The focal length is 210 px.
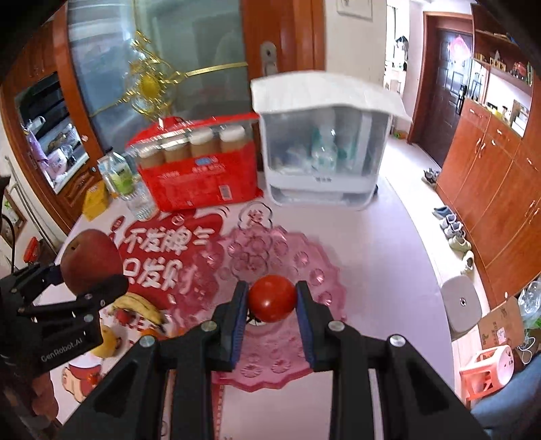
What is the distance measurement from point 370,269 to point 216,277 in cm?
30.1

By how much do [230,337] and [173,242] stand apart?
44.2cm

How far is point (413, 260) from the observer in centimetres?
37.8

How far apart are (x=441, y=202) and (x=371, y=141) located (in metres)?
1.891

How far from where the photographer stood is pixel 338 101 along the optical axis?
28.5cm

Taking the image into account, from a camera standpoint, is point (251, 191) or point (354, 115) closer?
point (354, 115)

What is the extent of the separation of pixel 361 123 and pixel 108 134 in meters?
0.800

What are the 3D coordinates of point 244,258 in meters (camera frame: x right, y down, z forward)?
(-0.049, 0.047, 0.384)

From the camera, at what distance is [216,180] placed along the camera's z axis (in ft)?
1.494

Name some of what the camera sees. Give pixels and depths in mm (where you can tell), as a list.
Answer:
- dark wooden entrance door (446, 91)
- floor (438, 234): 1284 mm

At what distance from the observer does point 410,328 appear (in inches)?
11.42

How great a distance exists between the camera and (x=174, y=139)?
39.0 centimetres

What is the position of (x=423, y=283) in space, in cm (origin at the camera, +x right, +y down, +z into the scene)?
(32.3, 10.7, 34.1)

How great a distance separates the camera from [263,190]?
0.550 metres

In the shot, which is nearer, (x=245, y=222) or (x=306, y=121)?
(x=306, y=121)

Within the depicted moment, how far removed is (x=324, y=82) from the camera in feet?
0.950

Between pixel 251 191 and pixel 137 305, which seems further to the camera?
pixel 251 191

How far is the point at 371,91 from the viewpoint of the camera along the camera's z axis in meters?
0.280
